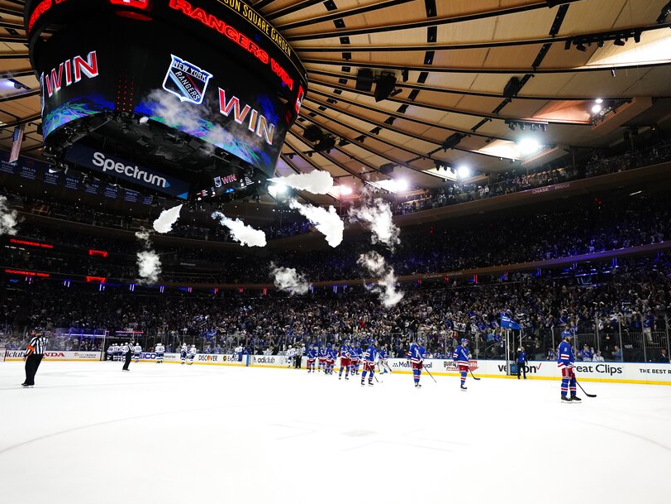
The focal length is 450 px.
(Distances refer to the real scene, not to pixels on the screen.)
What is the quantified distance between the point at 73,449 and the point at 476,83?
15590mm

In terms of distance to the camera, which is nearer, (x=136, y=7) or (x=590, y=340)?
(x=136, y=7)

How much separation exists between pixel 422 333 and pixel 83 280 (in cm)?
3528

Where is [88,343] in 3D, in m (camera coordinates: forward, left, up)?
(36.30, 18.92, -7.02)

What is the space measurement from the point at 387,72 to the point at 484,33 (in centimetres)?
347

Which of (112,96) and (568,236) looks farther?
(568,236)

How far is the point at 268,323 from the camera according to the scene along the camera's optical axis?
4216cm

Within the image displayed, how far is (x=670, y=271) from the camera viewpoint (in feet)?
80.9

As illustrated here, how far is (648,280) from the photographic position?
25.1m

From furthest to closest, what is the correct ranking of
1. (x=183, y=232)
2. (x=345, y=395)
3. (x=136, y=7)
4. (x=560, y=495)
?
(x=183, y=232)
(x=345, y=395)
(x=136, y=7)
(x=560, y=495)

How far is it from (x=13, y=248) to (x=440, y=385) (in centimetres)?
4149

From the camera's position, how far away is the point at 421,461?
17.7 ft

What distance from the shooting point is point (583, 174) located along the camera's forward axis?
27.4 metres

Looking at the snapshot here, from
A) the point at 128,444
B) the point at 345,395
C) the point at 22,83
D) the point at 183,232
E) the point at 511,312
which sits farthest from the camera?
the point at 183,232

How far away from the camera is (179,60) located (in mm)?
11135

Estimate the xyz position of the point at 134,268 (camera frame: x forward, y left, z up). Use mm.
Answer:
(48915, 20913, -1737)

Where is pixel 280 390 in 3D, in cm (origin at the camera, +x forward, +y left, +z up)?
(1485, 176, -448)

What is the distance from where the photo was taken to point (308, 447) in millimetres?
6113

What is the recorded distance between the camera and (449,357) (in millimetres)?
25426

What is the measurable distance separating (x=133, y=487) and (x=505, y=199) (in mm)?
31343

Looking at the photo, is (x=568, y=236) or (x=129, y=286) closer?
(x=568, y=236)

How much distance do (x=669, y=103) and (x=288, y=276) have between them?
34.9m

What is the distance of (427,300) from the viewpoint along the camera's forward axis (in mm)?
36127
